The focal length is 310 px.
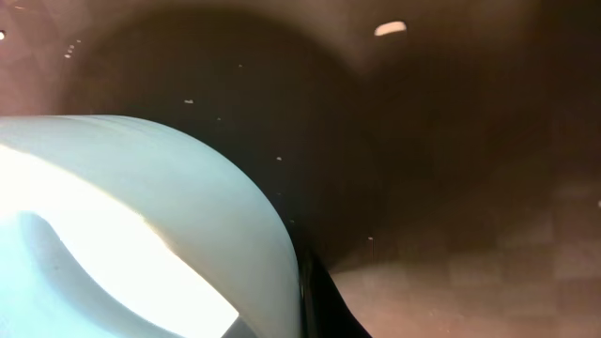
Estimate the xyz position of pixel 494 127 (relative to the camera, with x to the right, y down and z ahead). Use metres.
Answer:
(0.045, -0.009, 0.069)

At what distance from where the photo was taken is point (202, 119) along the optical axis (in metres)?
0.083

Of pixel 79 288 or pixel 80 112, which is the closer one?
pixel 80 112

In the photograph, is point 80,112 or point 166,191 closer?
point 166,191

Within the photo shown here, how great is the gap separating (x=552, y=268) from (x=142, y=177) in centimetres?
10.4

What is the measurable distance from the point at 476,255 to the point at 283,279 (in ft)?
0.175

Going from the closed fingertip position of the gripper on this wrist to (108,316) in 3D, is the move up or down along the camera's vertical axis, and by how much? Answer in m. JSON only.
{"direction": "down", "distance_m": 0.022}

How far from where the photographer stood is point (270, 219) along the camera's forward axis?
0.084 m

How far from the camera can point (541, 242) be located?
0.078 m

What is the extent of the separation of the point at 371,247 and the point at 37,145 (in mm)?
83

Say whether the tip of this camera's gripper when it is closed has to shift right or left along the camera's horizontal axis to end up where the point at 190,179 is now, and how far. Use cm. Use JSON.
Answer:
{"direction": "left", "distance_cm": 2.5}

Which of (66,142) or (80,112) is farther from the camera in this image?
(80,112)

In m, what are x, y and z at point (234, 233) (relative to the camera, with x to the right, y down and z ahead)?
(-0.014, 0.015, 0.069)

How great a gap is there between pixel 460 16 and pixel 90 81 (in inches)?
3.76

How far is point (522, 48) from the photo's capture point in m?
0.062

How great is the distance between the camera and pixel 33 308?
106 millimetres

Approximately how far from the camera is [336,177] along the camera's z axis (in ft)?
0.270

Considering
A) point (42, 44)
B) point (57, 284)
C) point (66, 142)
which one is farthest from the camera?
point (57, 284)

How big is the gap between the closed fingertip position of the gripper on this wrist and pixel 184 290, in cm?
4.5

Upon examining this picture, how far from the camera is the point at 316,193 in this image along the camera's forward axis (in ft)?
0.281

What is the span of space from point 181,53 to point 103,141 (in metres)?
0.029

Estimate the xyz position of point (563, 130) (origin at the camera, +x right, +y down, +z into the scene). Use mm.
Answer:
(59, -8, 67)

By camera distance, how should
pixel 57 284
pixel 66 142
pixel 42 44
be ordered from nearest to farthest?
pixel 66 142 < pixel 42 44 < pixel 57 284

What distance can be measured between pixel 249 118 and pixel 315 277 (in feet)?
0.148

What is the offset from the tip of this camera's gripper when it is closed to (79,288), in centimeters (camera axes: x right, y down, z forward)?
(-8.2, 1.1, 1.8)

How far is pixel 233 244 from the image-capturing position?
0.067 m

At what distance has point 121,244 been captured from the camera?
0.107m
